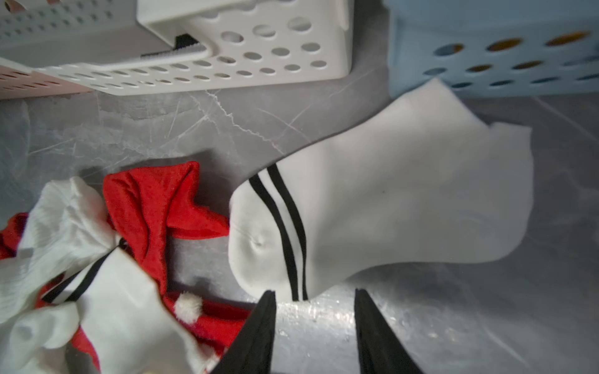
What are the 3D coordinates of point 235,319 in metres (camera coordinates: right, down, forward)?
(-0.049, 0.085, 0.138)

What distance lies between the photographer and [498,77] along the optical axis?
0.084 meters

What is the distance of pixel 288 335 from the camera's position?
13.6 centimetres

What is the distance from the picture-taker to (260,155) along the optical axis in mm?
143

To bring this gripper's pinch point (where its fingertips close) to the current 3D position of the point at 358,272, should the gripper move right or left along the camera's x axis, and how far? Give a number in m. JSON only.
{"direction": "right", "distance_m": 0.029}

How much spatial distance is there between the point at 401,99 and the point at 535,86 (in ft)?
0.185

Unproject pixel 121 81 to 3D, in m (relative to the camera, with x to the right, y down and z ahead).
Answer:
(-0.122, -0.061, 0.136)

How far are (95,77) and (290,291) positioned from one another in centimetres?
17.7

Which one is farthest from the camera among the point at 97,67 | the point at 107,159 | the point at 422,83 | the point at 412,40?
the point at 107,159

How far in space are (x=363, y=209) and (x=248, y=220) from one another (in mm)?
74

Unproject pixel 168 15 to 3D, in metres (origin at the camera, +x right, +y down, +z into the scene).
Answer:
(-0.041, -0.045, 0.060)

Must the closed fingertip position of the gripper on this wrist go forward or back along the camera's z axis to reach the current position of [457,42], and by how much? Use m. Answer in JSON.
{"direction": "back", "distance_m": 0.032}

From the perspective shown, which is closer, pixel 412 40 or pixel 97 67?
pixel 412 40

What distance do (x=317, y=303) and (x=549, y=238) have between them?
12.5cm

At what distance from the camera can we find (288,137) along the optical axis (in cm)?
13.8

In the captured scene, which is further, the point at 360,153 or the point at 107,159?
the point at 107,159

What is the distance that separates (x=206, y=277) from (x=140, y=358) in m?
0.074

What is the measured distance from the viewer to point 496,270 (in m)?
0.108

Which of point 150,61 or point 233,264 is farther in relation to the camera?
point 233,264

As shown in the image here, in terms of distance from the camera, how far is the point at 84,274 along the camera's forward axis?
0.157m

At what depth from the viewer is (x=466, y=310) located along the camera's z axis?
0.365 ft

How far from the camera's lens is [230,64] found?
11.0cm

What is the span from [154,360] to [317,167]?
6.43 inches

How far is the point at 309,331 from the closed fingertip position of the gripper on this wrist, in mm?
54

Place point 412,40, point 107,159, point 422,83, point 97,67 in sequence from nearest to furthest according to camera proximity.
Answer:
1. point 412,40
2. point 422,83
3. point 97,67
4. point 107,159

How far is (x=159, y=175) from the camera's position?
144 millimetres

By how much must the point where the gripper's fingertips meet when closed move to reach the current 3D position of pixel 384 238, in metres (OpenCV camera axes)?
(0.043, -0.020, 0.027)
